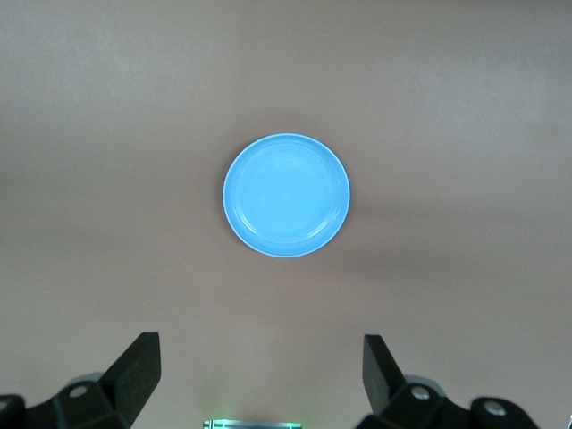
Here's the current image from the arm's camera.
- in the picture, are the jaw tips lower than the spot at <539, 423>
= no
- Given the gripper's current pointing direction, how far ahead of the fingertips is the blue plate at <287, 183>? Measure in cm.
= 39.7
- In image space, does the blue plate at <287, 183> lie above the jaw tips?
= yes
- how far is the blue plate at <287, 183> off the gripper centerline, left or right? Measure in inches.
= right 0.5
